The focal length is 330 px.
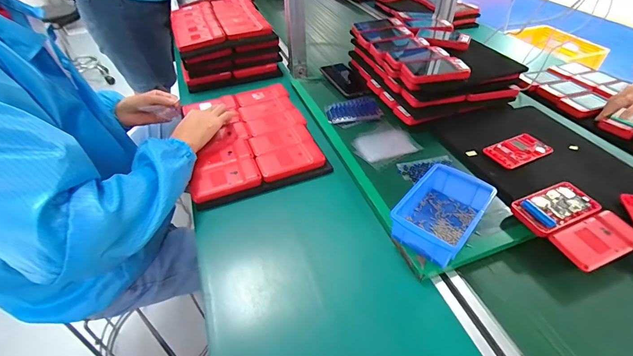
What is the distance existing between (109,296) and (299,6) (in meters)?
0.743

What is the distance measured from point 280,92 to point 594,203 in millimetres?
645

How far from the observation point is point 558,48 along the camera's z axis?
209.0 centimetres

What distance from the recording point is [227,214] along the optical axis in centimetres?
55.3

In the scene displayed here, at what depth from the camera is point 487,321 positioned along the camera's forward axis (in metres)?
0.418

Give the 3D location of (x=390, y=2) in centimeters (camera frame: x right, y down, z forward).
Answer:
(29.9, -71.0, 131.8)

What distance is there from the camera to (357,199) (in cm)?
56.4

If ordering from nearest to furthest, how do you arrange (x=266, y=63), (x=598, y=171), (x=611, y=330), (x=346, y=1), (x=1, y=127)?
(x=1, y=127)
(x=611, y=330)
(x=598, y=171)
(x=266, y=63)
(x=346, y=1)

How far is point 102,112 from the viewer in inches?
24.53

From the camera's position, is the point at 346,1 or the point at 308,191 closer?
the point at 308,191

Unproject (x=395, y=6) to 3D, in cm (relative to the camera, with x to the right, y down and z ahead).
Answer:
(32.3, -70.5, 134.2)

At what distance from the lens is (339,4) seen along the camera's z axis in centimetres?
145.6

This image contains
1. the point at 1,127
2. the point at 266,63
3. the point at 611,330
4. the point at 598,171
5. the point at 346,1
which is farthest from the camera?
the point at 346,1

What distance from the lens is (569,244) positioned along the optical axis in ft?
1.473

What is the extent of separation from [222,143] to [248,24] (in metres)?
0.428

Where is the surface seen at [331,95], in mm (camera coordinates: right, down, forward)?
(35, -197, 784)

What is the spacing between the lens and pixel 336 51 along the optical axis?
105.3cm

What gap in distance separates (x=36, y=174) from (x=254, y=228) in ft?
0.940

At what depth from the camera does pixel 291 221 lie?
555 mm

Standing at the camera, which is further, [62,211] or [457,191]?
[457,191]

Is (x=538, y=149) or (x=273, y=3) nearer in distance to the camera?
(x=538, y=149)

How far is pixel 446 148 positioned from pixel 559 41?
2.147 m

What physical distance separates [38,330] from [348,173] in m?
1.499
